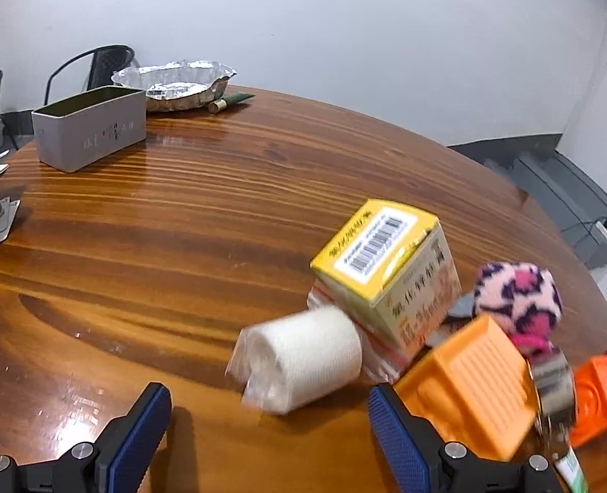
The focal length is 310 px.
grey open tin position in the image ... x=91, y=128
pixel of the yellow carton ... x=392, y=261
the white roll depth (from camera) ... 108 millimetres
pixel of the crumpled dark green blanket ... no crumpled dark green blanket visible
